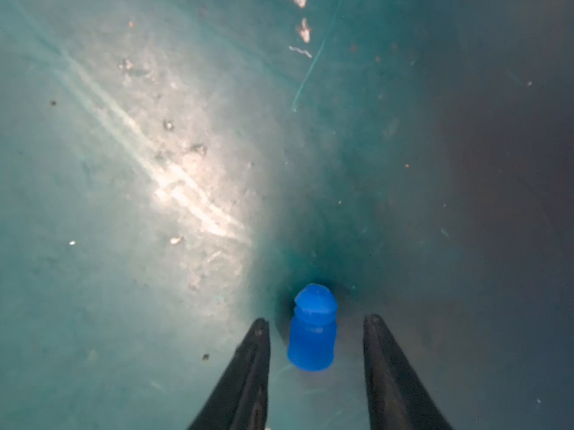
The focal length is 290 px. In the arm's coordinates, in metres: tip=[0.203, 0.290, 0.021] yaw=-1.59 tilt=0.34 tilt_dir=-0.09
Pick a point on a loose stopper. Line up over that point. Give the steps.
Loose stopper: at (311, 330)
Where the gripper would land: (312, 338)
Error right in the picture ≈ 0.000 m
Error up in the picture ≈ 0.003 m
Picture right, in the arm's axes = (cos(yaw), sin(yaw)) = (cos(-1.59), sin(-1.59)) = (-0.019, -1.000)
Picture up, in the arm's axes = (-sin(yaw), cos(yaw)) = (1.000, -0.019)
Move = error right × picture right + error up × picture up = 0.000 × (-0.019, -1.000) + 0.003 × (1.000, -0.019) = (0.003, 0.000) m
New position = tip + move = (0.203, 0.290) + (0.003, 0.000) = (0.206, 0.290) m
Distance to move = √(0.003² + 0.000²) = 0.003 m
Lined up before moving (within 0.02 m)? 0.003 < 0.02, so yes
